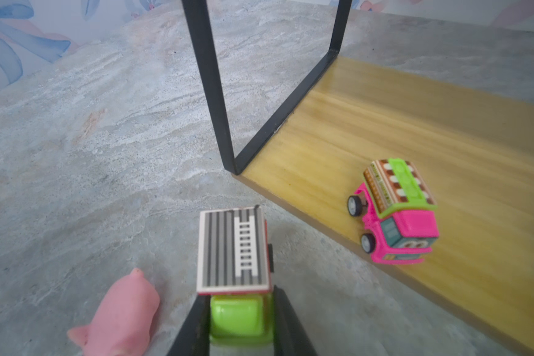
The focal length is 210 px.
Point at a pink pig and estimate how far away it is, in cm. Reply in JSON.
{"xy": [112, 340], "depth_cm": 10.2}
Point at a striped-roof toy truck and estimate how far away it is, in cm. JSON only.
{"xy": [394, 202], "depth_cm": 10.5}
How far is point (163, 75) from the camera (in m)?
0.28
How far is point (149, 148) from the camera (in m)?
0.21
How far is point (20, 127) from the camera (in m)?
0.25
